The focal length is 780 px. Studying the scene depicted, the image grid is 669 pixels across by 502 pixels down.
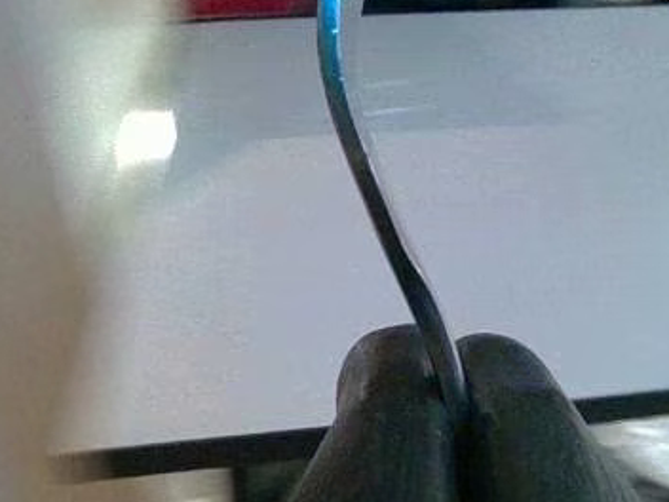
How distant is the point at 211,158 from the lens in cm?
52.9

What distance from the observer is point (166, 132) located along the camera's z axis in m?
0.577

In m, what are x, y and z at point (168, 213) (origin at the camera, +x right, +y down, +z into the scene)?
(-0.096, -0.021, 0.458)

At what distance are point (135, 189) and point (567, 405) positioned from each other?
44.4 centimetres

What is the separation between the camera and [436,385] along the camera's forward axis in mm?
79

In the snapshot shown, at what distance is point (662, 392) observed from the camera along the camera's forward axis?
298 mm

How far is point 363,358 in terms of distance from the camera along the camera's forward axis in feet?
0.279

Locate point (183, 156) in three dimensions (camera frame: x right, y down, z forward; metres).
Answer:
(-0.101, -0.063, 0.535)

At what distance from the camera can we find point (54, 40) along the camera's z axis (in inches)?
15.46

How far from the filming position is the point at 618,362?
12.46 inches

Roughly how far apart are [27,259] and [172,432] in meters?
0.163

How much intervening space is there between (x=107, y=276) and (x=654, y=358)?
0.269 m

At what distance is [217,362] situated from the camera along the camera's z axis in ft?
1.081

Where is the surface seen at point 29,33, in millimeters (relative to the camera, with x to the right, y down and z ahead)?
(-137, -98, 362)

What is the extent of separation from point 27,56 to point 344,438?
1.104 feet

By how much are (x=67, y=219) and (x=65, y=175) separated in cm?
2.2

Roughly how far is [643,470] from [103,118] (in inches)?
28.25

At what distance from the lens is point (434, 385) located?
7.8 centimetres
